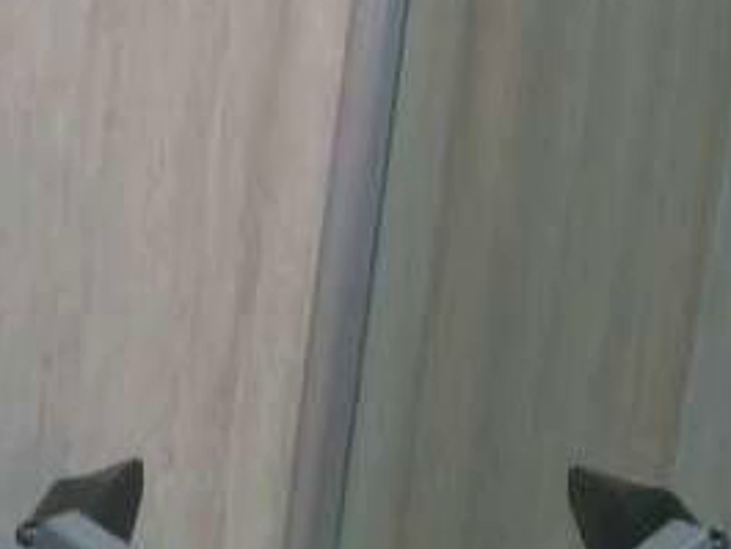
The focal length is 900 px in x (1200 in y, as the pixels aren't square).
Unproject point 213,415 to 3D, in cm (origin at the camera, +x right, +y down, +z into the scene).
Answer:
(-12.3, 8.4, 72.4)

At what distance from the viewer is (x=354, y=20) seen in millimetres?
749

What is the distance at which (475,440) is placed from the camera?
2.279 ft

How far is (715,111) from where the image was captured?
1.881ft

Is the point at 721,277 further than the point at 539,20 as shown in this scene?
No

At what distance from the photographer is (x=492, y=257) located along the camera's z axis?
2.256 feet

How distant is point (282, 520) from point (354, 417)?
0.10 m

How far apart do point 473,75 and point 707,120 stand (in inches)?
7.45

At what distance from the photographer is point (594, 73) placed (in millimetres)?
610

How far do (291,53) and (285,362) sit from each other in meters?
0.20

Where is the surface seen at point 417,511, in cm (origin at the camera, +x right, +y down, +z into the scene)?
(4.1, 14.1, 73.0)

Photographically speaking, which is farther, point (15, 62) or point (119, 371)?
point (119, 371)

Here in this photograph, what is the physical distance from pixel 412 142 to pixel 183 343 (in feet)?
0.73

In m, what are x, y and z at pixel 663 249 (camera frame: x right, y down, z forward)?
(0.191, -0.013, 0.588)

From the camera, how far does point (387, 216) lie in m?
0.75

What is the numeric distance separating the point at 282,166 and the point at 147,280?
0.14 m

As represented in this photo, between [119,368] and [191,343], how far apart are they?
0.205ft

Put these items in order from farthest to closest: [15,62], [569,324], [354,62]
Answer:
[354,62] → [569,324] → [15,62]

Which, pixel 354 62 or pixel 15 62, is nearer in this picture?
pixel 15 62

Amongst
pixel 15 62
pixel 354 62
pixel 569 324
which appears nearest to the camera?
pixel 15 62

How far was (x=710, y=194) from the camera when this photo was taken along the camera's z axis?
57.8cm

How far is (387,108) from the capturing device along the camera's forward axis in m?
0.75

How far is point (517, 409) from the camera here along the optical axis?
2.187ft
